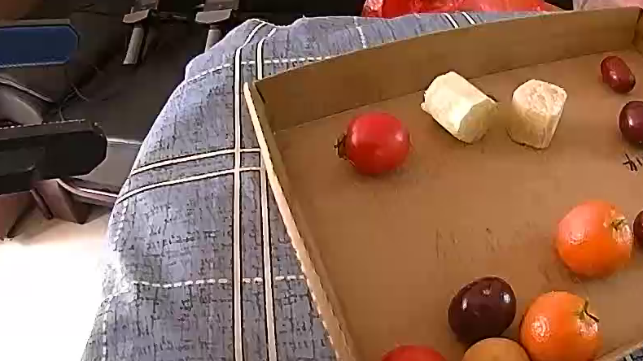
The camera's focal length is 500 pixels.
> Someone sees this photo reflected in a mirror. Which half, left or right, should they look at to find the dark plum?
Left
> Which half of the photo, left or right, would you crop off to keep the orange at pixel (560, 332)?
Left
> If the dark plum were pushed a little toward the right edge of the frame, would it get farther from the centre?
Yes
